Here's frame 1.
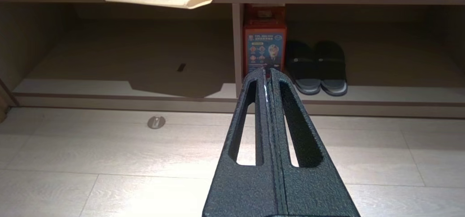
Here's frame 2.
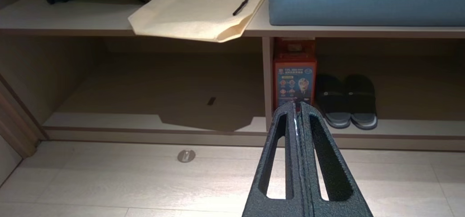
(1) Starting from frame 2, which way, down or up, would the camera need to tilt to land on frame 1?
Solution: Down.
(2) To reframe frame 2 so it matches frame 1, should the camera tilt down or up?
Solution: Down.
